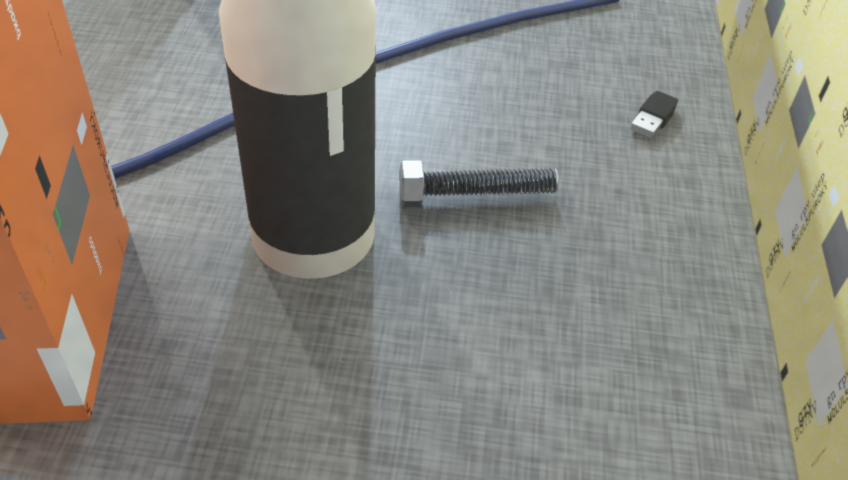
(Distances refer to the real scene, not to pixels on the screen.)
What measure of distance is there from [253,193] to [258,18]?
83 mm

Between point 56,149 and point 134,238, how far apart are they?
0.097m

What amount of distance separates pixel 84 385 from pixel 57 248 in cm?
5.5

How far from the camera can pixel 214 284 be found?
36.6 centimetres

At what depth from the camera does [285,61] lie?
289 mm

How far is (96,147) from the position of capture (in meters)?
0.336

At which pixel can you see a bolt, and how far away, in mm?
(471,182), 396 mm

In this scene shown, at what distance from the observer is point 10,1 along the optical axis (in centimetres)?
25.3

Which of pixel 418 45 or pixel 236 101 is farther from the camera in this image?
pixel 418 45

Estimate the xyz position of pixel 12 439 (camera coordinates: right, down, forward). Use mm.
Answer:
(-148, 72, 314)

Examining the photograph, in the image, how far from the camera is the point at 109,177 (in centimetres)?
35.3

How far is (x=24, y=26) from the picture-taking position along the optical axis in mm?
263

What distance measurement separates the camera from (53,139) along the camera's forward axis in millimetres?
287

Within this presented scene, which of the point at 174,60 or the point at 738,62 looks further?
the point at 738,62

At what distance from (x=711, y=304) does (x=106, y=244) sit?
0.822 feet

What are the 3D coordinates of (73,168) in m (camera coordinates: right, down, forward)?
(-0.123, -0.025, 0.307)

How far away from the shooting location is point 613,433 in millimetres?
327

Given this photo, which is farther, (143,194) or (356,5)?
(143,194)
